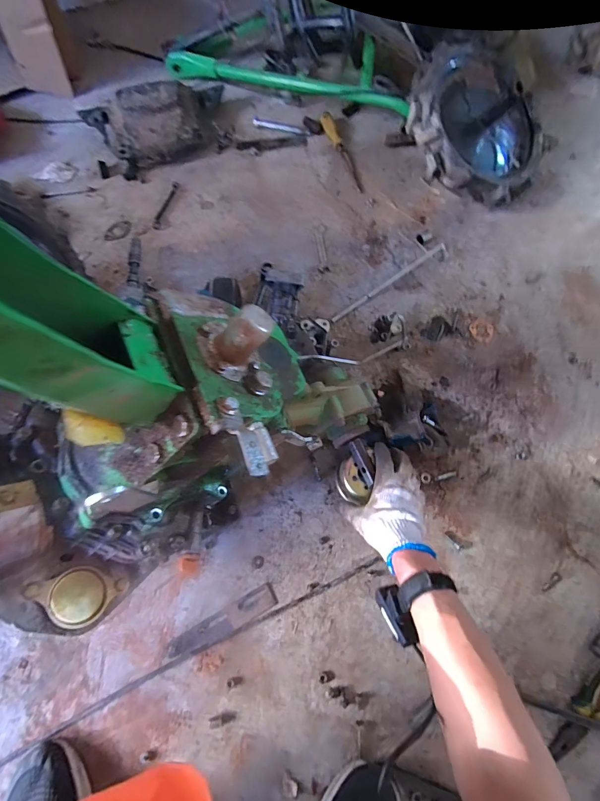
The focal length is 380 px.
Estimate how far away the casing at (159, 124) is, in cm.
97.1
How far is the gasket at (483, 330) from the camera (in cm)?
79.6
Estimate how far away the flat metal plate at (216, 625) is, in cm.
60.2
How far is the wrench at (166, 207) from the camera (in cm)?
92.6
